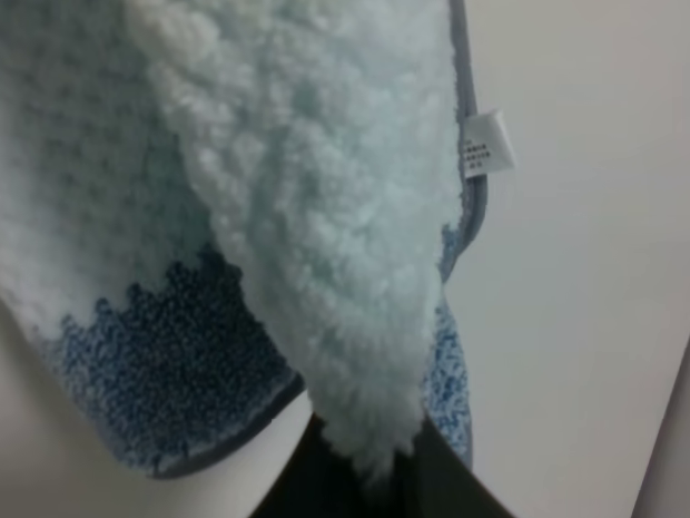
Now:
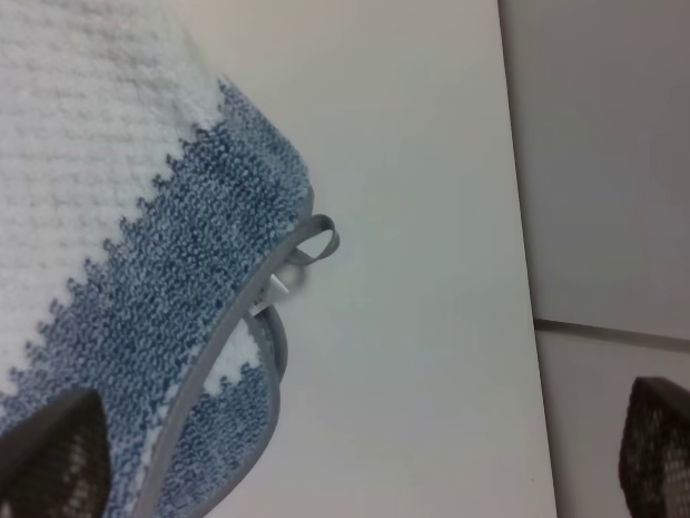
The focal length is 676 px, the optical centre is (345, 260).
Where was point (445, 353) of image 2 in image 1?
[612, 289]
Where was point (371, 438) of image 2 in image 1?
[512, 342]
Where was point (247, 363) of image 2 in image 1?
[448, 225]
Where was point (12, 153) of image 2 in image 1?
out of view
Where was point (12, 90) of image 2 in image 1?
out of view
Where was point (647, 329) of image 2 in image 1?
out of view
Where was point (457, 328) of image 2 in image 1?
[634, 268]
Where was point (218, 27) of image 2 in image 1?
out of view
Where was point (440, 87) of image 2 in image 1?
out of view
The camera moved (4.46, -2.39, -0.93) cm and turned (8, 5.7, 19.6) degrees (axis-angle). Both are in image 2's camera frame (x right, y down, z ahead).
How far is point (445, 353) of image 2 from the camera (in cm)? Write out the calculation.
Match in image 1: (612, 289)
Lens distortion: small
Without the rotation = (612, 289) rotated by (-8, -5.7, -19.6) degrees = (550, 302)
Parallax in x = 550 − 445 = 105 px
Pixels from centre = 550 − 345 = 205 px
Depth = (focal length × move right − pixels from centre × move ahead) ÷ parallax = (676 × 4.46 − 205 × (-0.93)) ÷ 105 = (3014.96 − (-190.65)) ÷ 105 = 3205.61 ÷ 105 = 30.5 cm
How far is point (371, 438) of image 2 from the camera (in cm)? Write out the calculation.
Match in image 1: (512, 342)
Lens distortion: small
Without the rotation = (512, 342) rotated by (-8, -5.7, -19.6) degrees = (480, 385)
Parallax in x = 480 − 371 = 109 px
Pixels from centre = 480 − 345 = 135 px
Depth = (focal length × move right − pixels from centre × move ahead) ÷ parallax = (676 × 4.46 − 135 × (-0.93)) ÷ 109 = (3014.96 − (-125.55)) ÷ 109 = 3140.51 ÷ 109 = 28.8 cm
